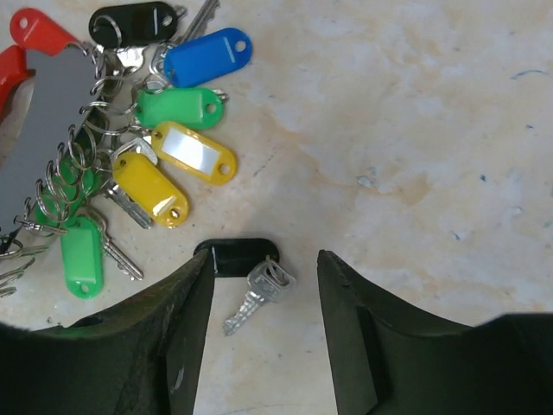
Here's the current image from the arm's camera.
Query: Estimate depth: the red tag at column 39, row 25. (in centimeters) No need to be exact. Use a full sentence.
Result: The depth of the red tag at column 39, row 25 is 18 centimeters.
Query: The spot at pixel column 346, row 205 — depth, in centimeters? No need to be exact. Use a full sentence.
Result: From the viewpoint of this photo, the spot at pixel column 346, row 205 is 19 centimeters away.
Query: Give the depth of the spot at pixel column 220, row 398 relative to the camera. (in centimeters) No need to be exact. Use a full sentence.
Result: Seen from the camera, the spot at pixel column 220, row 398 lies at a depth of 20 centimeters.
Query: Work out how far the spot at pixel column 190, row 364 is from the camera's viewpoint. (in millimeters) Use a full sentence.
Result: The camera is separated from the spot at pixel column 190, row 364 by 101 millimeters.
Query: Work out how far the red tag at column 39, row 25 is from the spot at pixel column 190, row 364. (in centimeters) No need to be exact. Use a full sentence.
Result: In the real scene, the red tag at column 39, row 25 and the spot at pixel column 190, row 364 are separated by 20 centimeters, point to point.
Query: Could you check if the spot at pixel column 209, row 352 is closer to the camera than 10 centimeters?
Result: No
